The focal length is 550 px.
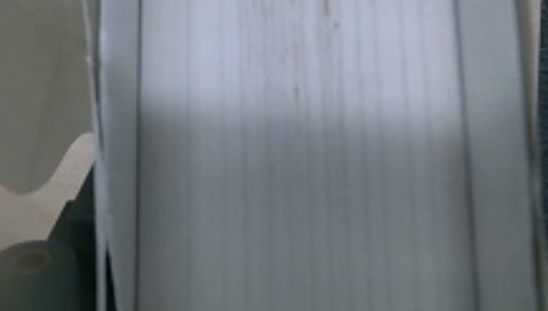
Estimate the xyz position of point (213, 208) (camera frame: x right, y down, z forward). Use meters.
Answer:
(-0.008, 0.007, 0.068)

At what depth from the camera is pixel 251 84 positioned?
69 mm

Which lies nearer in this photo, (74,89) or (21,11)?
(21,11)

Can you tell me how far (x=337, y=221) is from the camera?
2.69 inches

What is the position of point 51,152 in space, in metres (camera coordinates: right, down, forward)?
(-0.072, -0.001, 0.171)

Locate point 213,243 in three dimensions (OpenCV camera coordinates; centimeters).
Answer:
(-0.8, 1.1, 6.8)

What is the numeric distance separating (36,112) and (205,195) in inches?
4.28

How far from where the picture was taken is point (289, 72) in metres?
0.070

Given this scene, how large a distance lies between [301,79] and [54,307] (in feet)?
0.134

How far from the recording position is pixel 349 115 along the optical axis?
0.070 m

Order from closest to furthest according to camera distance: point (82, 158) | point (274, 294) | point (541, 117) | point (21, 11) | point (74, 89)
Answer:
point (274, 294) → point (21, 11) → point (74, 89) → point (82, 158) → point (541, 117)

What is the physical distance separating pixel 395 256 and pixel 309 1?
3.3 cm

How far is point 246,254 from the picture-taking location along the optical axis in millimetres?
68

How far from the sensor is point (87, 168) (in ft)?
0.852

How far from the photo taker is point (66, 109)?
181 mm

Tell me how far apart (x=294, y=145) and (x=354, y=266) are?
0.016 m

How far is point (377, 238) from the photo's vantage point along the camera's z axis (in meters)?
0.068

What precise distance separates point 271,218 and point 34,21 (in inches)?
4.49

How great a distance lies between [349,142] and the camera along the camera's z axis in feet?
0.227

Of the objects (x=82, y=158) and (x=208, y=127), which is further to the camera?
(x=82, y=158)

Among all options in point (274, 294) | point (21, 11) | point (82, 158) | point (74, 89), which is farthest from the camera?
point (82, 158)
